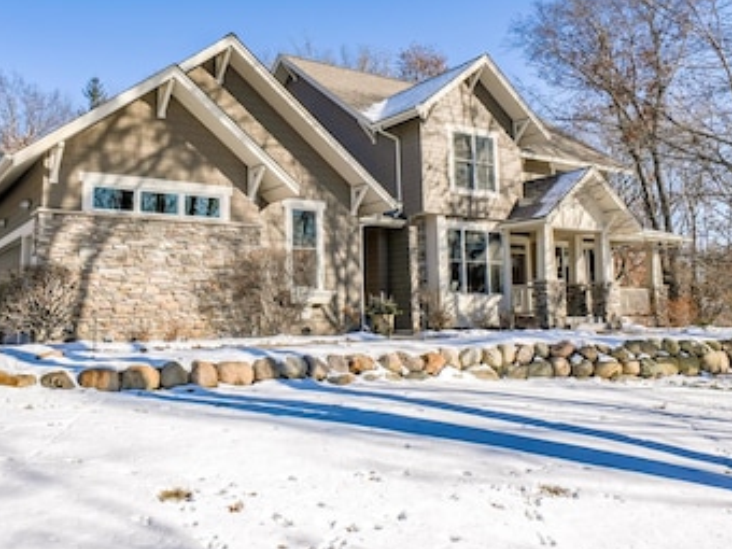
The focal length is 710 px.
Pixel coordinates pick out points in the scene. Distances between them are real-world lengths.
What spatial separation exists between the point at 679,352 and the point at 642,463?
7.22 metres

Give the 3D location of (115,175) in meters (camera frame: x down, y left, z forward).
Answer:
(-1.69, 4.28, 11.72)

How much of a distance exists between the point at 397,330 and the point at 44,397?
35.4 ft

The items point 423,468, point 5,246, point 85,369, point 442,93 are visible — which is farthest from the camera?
point 442,93

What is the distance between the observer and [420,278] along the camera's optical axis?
16911 millimetres

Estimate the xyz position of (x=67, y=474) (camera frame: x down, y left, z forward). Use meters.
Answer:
(1.16, 1.73, 4.08)

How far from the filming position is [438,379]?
8.84 metres

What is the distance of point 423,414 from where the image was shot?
21.5 feet

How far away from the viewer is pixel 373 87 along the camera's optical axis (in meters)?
20.5

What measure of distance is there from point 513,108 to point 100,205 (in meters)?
11.3

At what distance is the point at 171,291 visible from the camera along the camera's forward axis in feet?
39.2

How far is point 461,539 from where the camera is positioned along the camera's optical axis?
372 cm

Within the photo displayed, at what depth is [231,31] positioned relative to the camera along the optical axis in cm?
1367

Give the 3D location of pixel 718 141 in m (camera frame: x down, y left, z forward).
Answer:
(-1.86, -4.80, 10.15)

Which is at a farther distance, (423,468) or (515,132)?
(515,132)

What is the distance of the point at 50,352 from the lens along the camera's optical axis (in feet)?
25.8

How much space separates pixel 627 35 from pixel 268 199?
12105mm

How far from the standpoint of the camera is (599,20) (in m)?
21.7

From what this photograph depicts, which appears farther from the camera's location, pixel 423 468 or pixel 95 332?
pixel 95 332

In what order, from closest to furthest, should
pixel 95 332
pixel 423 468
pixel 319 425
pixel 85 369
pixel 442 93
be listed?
1. pixel 423 468
2. pixel 319 425
3. pixel 85 369
4. pixel 95 332
5. pixel 442 93

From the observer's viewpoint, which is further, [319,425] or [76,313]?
[76,313]

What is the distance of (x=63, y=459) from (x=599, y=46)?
21.5 metres

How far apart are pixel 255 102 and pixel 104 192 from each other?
448 cm
